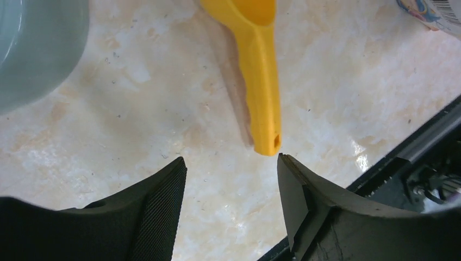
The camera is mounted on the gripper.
Distance from the claw tips to the yellow scoop near (247, 16) is estimated at 9.6 centimeters.
